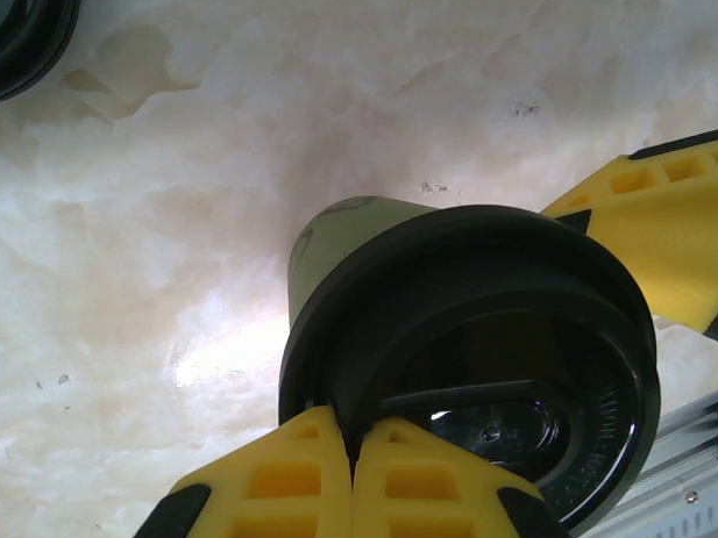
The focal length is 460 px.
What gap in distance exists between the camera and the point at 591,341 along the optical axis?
0.091 metres

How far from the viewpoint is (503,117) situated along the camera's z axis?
0.668ft

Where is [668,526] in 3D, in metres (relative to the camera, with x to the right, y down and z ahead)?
(0.222, 0.185, 0.329)

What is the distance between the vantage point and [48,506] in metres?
0.206

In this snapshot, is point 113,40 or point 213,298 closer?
point 113,40

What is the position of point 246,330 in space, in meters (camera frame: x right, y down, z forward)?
(-0.051, 0.028, 0.204)

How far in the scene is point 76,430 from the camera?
7.82 inches

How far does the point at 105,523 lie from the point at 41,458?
4.7 centimetres

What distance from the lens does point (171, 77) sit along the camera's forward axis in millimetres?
167

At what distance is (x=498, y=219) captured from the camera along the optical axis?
0.293 feet

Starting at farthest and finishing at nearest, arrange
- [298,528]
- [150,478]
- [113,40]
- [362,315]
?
[150,478], [113,40], [362,315], [298,528]

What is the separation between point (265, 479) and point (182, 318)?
0.455ft

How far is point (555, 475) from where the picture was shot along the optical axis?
0.343 ft

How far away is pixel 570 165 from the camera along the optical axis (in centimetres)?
22.0

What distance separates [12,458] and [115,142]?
14.6 cm

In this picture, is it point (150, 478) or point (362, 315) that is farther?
point (150, 478)

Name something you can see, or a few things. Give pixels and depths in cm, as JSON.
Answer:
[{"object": "black lid", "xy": [487, 336], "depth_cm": 8.8}]

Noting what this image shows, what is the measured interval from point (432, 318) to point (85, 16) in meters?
0.162
